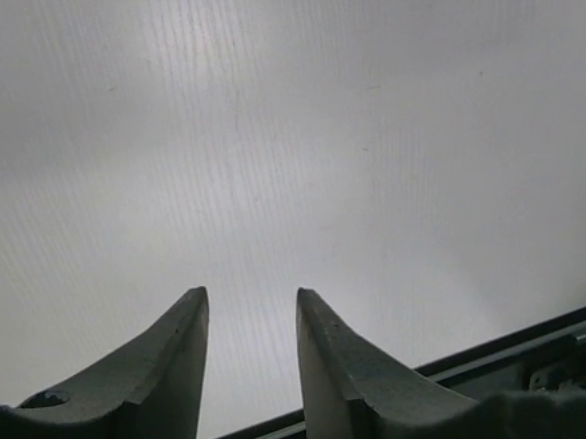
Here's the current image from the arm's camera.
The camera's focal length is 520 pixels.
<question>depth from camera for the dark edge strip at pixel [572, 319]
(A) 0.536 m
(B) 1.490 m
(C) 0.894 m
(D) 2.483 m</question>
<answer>(A)</answer>
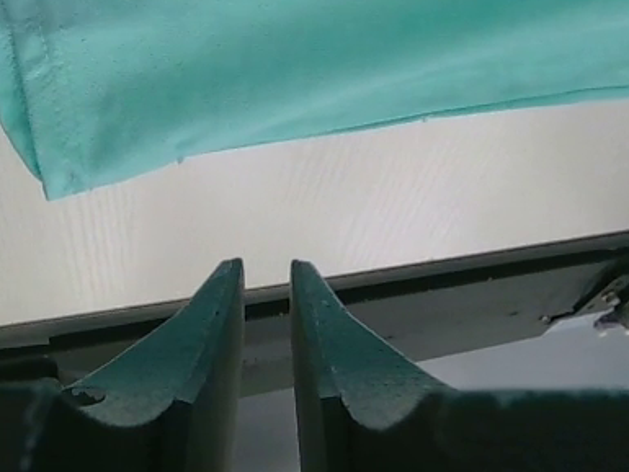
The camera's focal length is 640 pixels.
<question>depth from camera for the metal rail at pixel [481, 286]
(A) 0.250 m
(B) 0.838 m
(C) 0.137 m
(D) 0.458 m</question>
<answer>(D)</answer>
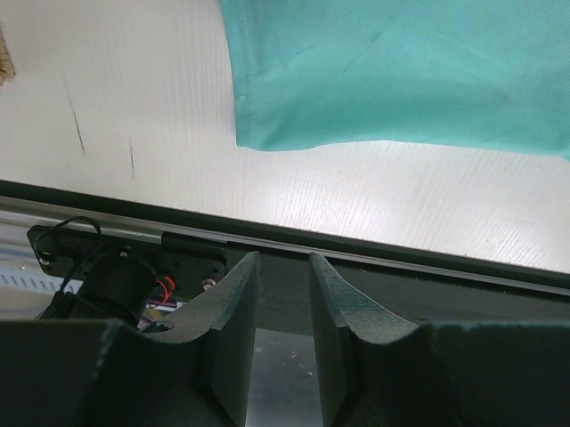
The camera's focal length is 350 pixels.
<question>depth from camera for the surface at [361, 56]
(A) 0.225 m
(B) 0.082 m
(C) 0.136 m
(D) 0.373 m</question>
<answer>(A)</answer>
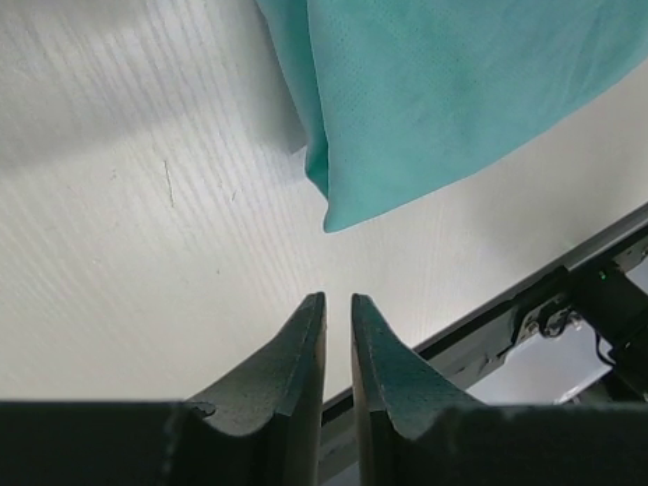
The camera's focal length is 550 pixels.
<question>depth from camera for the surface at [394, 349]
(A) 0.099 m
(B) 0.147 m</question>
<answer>(A)</answer>
